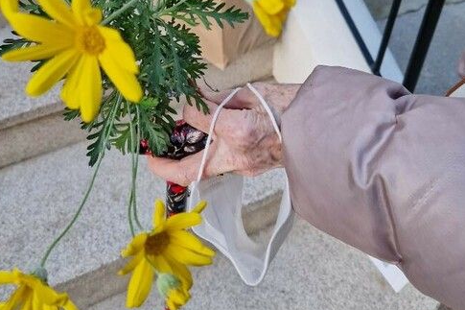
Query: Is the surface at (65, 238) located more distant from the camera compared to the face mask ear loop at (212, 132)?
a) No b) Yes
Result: b
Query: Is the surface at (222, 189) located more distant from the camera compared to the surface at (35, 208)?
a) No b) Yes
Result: a
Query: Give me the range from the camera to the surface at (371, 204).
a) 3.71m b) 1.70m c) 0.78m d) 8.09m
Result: c
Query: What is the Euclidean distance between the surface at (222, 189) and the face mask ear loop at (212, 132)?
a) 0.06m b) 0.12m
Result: b
